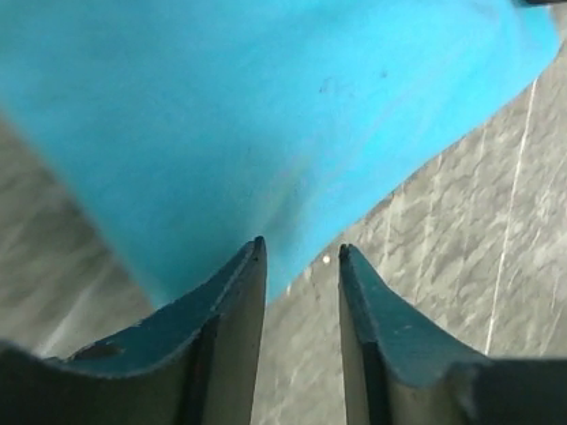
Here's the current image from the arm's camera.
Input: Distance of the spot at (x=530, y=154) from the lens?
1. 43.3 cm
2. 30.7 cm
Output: 2
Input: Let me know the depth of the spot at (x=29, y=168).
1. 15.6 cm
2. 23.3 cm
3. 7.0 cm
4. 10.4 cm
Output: 1
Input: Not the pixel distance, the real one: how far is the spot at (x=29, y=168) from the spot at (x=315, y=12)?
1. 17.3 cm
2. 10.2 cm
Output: 2
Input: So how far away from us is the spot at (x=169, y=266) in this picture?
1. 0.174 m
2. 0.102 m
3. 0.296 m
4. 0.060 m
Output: 1
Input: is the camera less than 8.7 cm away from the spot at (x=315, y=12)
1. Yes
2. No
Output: 2
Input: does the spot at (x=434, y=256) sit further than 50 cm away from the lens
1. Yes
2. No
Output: 2
